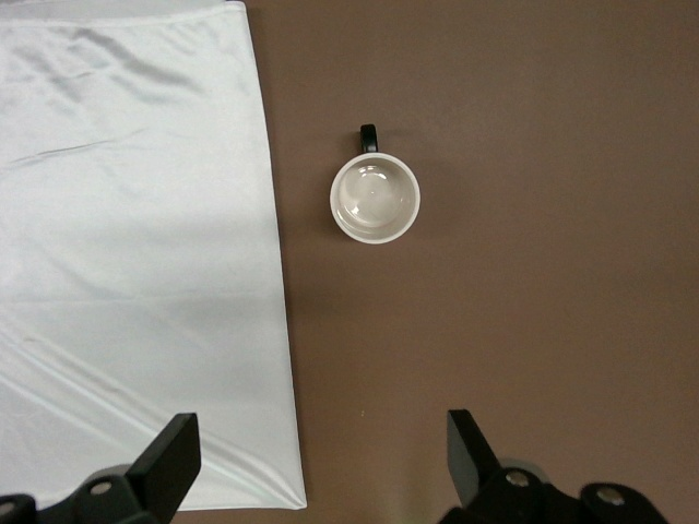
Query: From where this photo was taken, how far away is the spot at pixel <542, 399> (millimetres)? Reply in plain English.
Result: The spot at pixel <542, 399> sits 584 mm from the camera.
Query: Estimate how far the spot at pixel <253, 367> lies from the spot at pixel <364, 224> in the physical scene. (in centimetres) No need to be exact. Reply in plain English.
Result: The 3D distance between the spot at pixel <364, 224> and the spot at pixel <253, 367> comes to 25 cm.
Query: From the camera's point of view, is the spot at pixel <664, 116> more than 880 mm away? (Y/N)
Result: N
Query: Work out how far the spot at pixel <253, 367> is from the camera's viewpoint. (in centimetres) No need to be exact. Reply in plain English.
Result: The spot at pixel <253, 367> appears at a camera distance of 58 cm.
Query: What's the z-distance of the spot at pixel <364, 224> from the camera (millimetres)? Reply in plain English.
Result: In camera coordinates, the spot at pixel <364, 224> has a depth of 530 mm.
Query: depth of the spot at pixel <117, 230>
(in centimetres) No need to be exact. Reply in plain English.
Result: The spot at pixel <117, 230> is at a depth of 54 cm.
